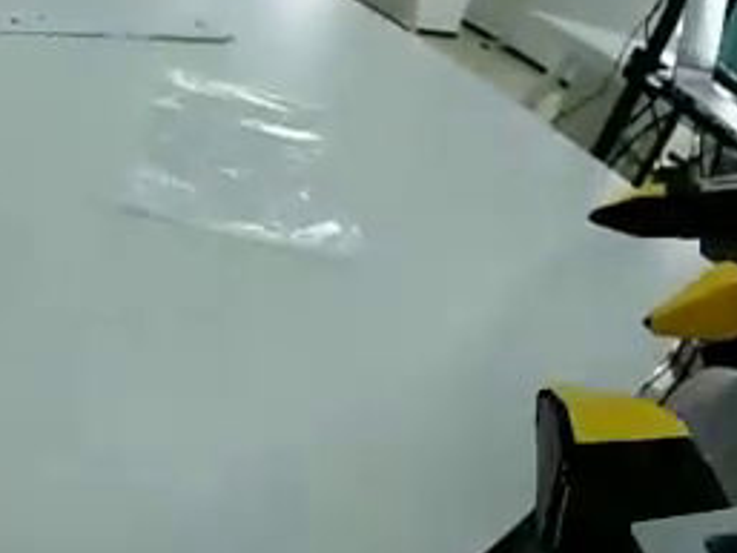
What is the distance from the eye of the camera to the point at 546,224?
59.5 cm

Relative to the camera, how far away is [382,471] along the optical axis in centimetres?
29.6

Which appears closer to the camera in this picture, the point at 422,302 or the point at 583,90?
the point at 422,302

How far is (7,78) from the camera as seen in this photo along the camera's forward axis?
41.2cm

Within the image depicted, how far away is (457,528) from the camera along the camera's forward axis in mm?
286

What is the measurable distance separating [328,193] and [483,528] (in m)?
0.290

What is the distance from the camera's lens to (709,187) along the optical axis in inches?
12.03

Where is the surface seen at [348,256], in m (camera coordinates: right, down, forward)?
(-0.014, -0.014, 0.426)

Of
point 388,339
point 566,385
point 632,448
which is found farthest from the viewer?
point 566,385

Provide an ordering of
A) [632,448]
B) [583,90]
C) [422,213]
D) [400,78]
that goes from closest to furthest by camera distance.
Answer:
[632,448] → [422,213] → [400,78] → [583,90]

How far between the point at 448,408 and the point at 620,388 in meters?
0.163

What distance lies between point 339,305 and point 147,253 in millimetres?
122

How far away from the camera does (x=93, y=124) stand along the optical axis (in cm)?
41.6

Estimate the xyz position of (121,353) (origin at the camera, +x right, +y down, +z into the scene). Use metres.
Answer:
(-0.118, 0.042, 0.281)

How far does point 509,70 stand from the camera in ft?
14.353

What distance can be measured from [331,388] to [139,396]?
0.336 ft

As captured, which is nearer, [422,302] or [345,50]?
[422,302]

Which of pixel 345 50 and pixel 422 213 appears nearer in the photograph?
pixel 422 213

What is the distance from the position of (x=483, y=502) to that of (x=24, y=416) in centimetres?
22.5

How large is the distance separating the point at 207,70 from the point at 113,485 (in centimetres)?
46.0

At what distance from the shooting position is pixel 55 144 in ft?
1.239

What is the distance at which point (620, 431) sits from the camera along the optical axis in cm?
10.3

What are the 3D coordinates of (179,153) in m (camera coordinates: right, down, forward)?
(-0.142, -0.092, 0.436)
